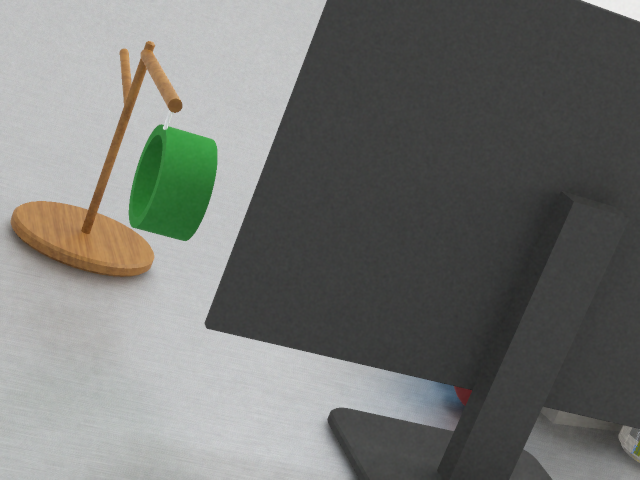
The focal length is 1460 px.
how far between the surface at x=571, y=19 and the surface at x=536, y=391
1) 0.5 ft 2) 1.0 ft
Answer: 2) 1.0 ft
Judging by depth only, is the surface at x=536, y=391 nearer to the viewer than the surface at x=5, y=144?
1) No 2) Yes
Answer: 2) Yes
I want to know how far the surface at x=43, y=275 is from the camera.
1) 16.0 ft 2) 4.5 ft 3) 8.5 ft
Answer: 2) 4.5 ft
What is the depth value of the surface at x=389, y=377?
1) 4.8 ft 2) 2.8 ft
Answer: 1) 4.8 ft
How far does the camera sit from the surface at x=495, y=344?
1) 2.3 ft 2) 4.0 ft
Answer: 2) 4.0 ft
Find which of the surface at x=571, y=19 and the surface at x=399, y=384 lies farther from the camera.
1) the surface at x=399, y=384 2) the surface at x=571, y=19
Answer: 1) the surface at x=399, y=384
